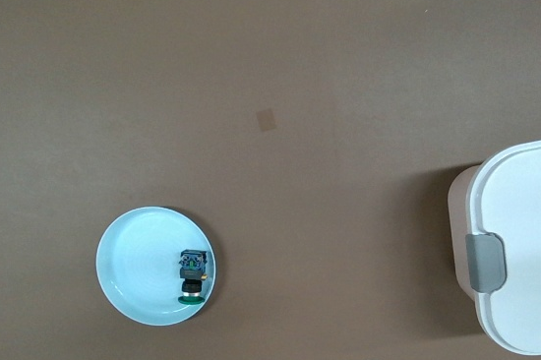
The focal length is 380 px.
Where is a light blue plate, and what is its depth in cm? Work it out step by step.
Location: (142, 265)
Endpoints: (95, 266), (215, 266)
Size in pixels = 215 - 95 = 120 px
True size ≈ 18.6 cm
Distance = focal length * true size / size in pixels = 380 * 18.6 / 120 = 58.9 cm
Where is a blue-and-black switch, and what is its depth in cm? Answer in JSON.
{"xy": [193, 276], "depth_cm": 56.3}
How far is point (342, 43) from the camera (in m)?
0.534
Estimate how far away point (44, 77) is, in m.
0.565
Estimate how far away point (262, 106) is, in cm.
55.3
